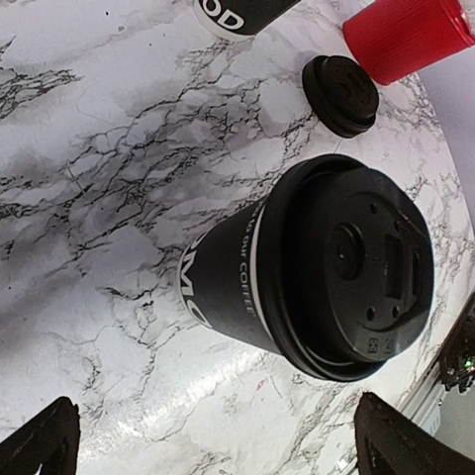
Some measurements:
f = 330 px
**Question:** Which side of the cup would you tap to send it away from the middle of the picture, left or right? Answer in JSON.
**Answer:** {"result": "left"}

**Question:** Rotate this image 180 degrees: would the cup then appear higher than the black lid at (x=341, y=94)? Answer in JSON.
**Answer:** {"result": "yes"}

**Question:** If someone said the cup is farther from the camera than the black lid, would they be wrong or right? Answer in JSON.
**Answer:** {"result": "wrong"}

